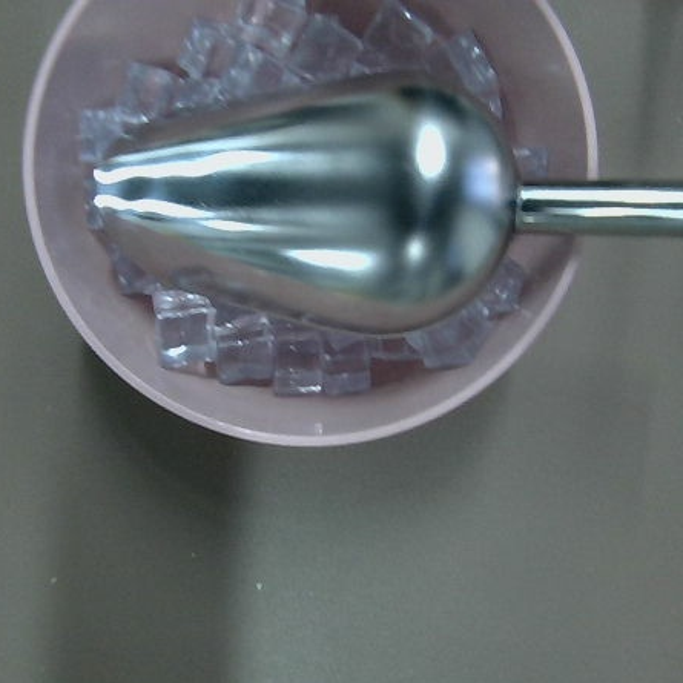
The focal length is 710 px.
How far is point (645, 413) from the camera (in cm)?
34.5
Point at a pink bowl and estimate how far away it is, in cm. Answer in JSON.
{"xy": [103, 34], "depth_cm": 26.0}
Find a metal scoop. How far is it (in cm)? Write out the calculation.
Location: (359, 206)
Edge pixels: (428, 80), (477, 291)
Apparent size = √((477 − 428)² + (291 − 80)²) = 217 px
Real size ≈ 7.2 cm
Distance = focal length × real size ÷ apparent size = 710 × 7.2 ÷ 217 = 23.6 cm
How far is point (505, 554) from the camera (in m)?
0.34
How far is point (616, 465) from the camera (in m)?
0.34
